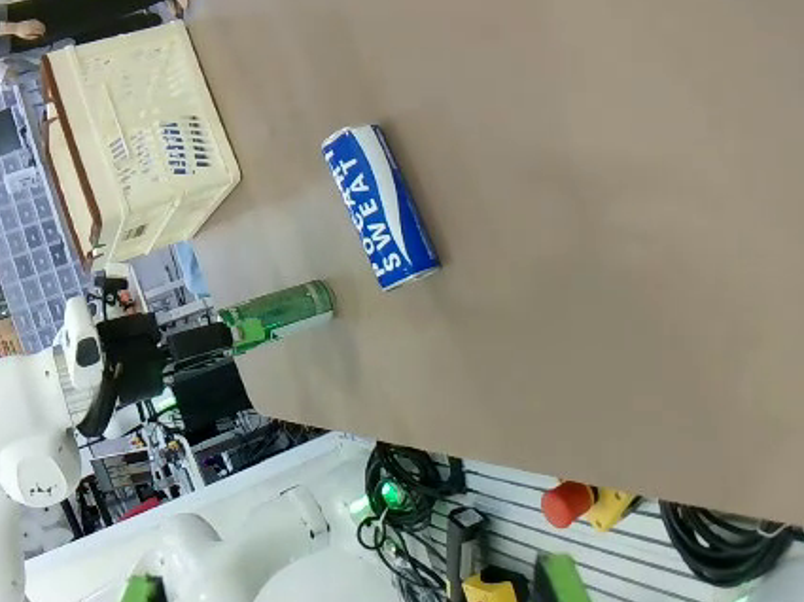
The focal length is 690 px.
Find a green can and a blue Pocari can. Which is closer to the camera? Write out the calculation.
Green can: at (263, 320), depth: about 72.1 cm
Blue Pocari can: at (377, 194), depth: about 50.9 cm
Compare the depths: 50.9 < 72.1
Closer to the camera: blue Pocari can
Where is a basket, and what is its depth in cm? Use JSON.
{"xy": [140, 133], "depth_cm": 79.3}
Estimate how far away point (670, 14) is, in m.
0.264
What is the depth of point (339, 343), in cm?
76.6
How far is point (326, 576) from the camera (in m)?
1.803
